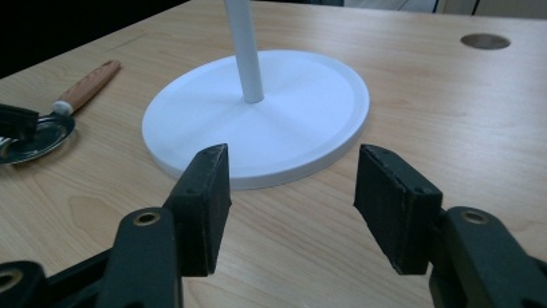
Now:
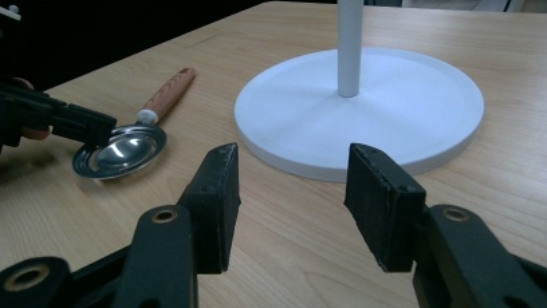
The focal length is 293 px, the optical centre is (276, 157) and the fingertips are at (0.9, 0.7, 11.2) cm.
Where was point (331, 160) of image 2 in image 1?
[234, 168]
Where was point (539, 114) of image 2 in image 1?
[415, 113]
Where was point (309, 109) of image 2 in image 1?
[215, 116]
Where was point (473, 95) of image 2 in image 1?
[363, 96]
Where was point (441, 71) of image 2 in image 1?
[340, 73]
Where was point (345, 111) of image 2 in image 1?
[248, 117]
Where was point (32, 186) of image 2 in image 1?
out of view
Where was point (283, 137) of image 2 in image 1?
[185, 146]
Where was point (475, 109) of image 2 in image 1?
[361, 109]
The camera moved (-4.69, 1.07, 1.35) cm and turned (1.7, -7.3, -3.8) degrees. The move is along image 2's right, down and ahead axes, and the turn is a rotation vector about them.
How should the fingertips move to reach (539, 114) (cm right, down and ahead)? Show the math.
Match in image 1: (415, 113)
Lens distortion: small
With the camera's turn undone = (415, 113) rotated by (-1.7, 7.3, 3.8) degrees = (466, 130)
Disparity in x = 466 - 539 = -73 px
Pixels from centre = 466 - 276 = 190 px
Depth = (focal length × move right - pixels from centre × move ahead) / disparity = (293 × (-4.69) - 190 × 1.35) / (-73) = (-1374.17 - 256.5) / (-73) = -1630.67 / (-73) = 22.3 cm
Right of the camera ≈ 20.3 cm
Down from the camera ≈ -3.4 cm
Offset = (right, down, depth) - fingertips = (20.3, -3.4, 22.3) - (0.9, 0.7, 11.2) = (19.4, -4.1, 11.1) cm
Would the fingertips close on that exact spot? no
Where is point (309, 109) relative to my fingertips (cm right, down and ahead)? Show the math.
Match in image 1: (215, 116)
Lens distortion: small
With the camera's turn undone = (215, 116) rotated by (-1.7, 7.3, 3.8) degrees = (256, 123)
Disparity in x = 256 - 309 = -53 px
Pixels from centre = 256 - 276 = -20 px
Depth = (focal length × move right - pixels from centre × move ahead) / disparity = (293 × (-4.69) - (-20) × 1.35) / (-53) = (-1374.17 - (-27)) / (-53) = -1347.17 / (-53) = 25.4 cm
Right of the camera = (x - centre x) × depth / focal length = (309 - 276) × 25.4 / 293 = 2.9 cm
Down from the camera = (y - centre y) × depth / focal length = (109 - 157) × 25.4 / 293 = -4.2 cm
Offset = (right, down, depth) - fingertips = (2.9, -4.2, 25.4) - (0.9, 0.7, 11.2) = (2.0, -4.9, 14.2) cm
Would the fingertips close on that exact spot? no
